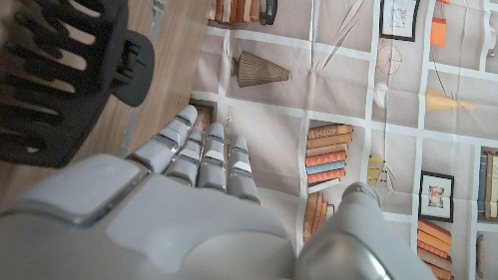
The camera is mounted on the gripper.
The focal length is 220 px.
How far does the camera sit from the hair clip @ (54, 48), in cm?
10.4 cm
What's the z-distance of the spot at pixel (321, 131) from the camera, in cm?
52.9 cm
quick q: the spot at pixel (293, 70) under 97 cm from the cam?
Yes
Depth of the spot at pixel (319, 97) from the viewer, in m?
0.526 m
